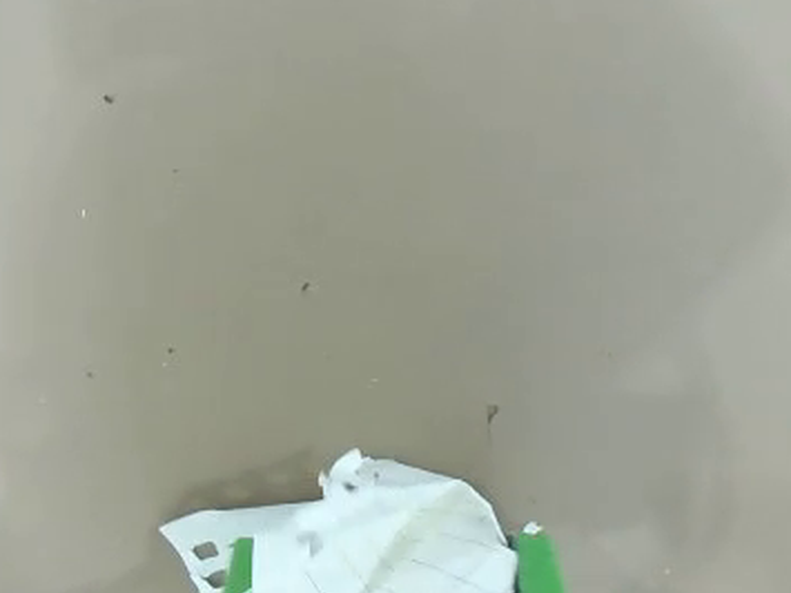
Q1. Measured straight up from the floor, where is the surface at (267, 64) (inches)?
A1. 0.0 in.

